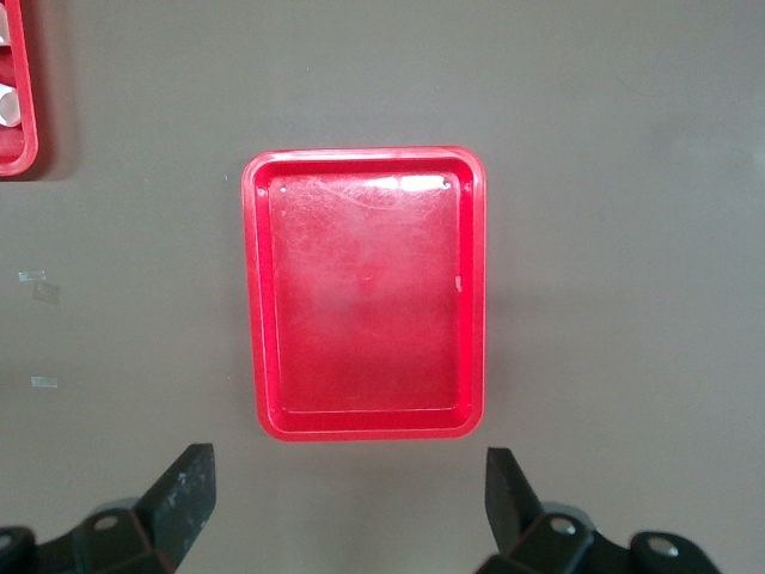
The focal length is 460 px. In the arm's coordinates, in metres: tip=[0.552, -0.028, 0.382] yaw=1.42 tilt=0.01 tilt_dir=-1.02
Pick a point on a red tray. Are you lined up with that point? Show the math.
Red tray: at (365, 299)
Going straight down, the gripper lands at: (376, 299)
Gap right in the image ≈ -0.013 m
Gap up in the image ≈ -0.001 m
Image right, in the arm's axes = (cos(yaw), sin(yaw)) = (cos(1.42), sin(1.42)) = (0.150, 0.989)
Image up, in the arm's axes = (-sin(yaw), cos(yaw)) = (-0.989, 0.150)
Move = gap right × image right + gap up × image up = -0.013 × (0.150, 0.989) + (-0.001) × (-0.989, 0.150) = (-0.001, -0.013) m
New position = tip + move = (0.552, -0.028) + (-0.001, -0.013) = (0.551, -0.041) m
Length of the move = √((-0.001)² + (-0.013)²) = 0.013 m
Lined up (within 0.02 m)? 0.013 < 0.02, so yes
